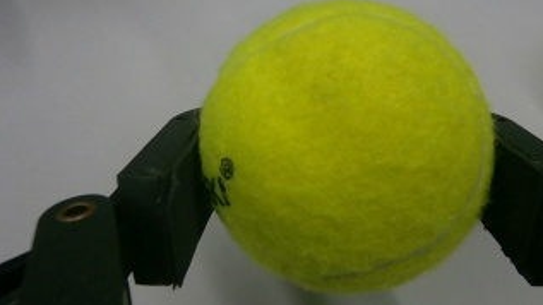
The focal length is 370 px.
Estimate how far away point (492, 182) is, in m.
0.085
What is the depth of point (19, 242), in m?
0.139
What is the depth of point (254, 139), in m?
0.068
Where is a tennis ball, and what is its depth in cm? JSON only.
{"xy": [348, 125], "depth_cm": 6.5}
